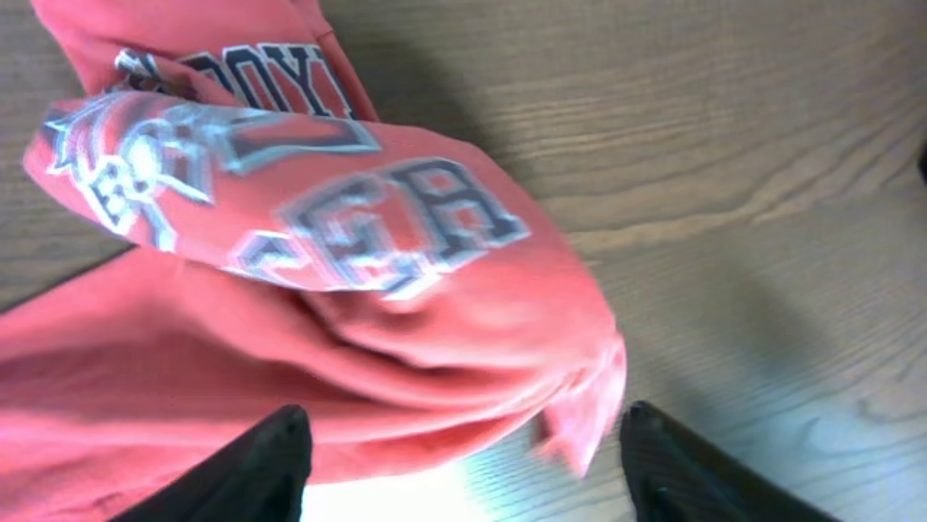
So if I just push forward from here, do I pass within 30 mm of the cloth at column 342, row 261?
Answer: No.
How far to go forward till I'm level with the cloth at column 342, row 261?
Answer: 82 mm.
